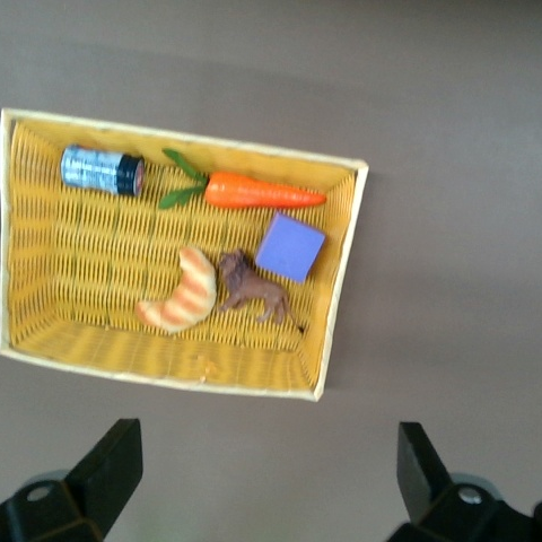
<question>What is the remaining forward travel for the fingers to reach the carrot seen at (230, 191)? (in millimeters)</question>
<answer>Looks like 360 millimeters.</answer>
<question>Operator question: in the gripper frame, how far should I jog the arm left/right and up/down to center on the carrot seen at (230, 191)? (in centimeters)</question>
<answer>In the gripper's own frame, pointing the fingers straight at the carrot seen at (230, 191) calls for a shift of 7.0 centimeters to the left and 11.3 centimeters up.</answer>
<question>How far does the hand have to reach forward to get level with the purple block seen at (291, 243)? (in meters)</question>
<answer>Still 0.341 meters.</answer>
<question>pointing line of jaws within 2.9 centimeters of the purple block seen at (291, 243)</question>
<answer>no</answer>
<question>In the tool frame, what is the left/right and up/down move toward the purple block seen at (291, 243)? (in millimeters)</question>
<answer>It's 1 millimeter to the right and 54 millimeters up.</answer>
